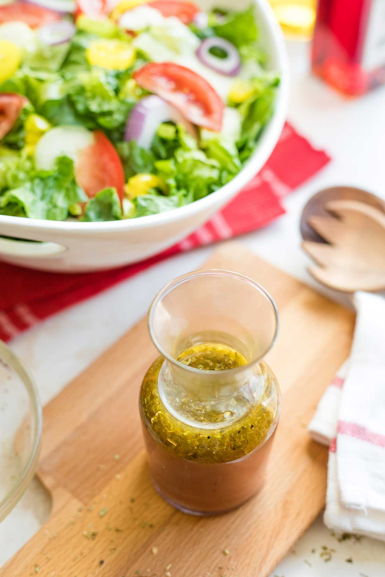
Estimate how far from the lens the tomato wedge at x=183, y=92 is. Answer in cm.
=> About 57 centimetres.
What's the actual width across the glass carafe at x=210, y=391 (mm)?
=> About 66 millimetres.
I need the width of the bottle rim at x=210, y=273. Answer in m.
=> About 0.06 metres.
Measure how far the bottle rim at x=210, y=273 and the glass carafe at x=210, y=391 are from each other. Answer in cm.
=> About 6 centimetres.
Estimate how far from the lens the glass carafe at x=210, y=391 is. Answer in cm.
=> About 42 centimetres.
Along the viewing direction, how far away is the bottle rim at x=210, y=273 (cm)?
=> About 45 centimetres.
